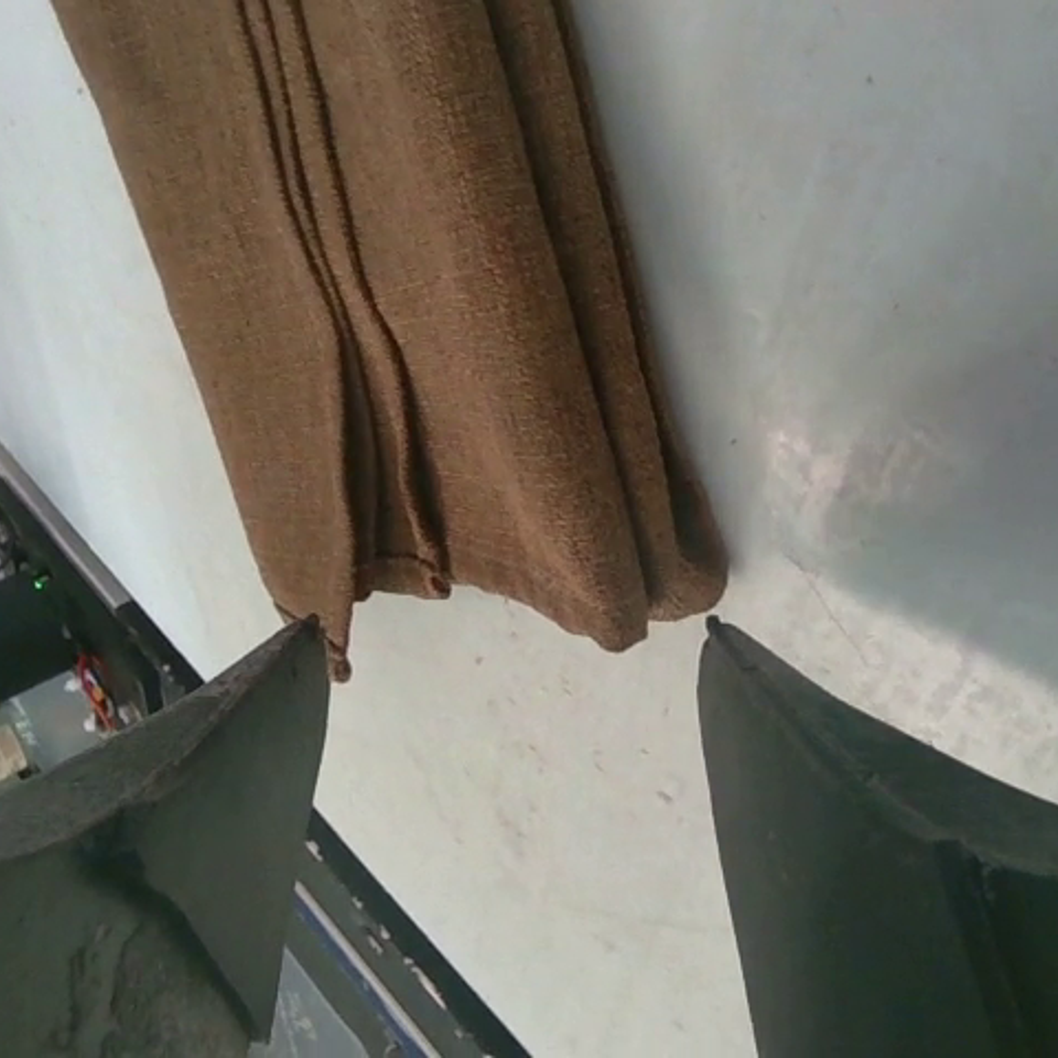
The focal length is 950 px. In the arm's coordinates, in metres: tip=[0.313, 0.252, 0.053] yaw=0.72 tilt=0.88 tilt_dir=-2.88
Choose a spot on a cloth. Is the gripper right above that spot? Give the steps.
Cloth: pixel (353, 142)
Where the gripper would land: (592, 591)
Error right in the image ≈ -0.074 m
Error up in the image ≈ 0.062 m
Image right, in the arm's axes = (cos(yaw), sin(yaw)) = (cos(0.72), sin(0.72)) = (0.752, 0.659)
Image up, in the arm's axes = (-sin(yaw), cos(yaw)) = (-0.659, 0.752)
Move = error right × image right + error up × image up = -0.074 × (0.752, 0.659) + 0.062 × (-0.659, 0.752) = (-0.097, -0.002) m
New position = tip + move = (0.313, 0.252) + (-0.097, -0.002) = (0.216, 0.250) m
Length of the move = √((-0.097)² + (-0.002)²) = 0.097 m
Lined up (within 0.02 m)? 0.097 ≥ 0.02, so no
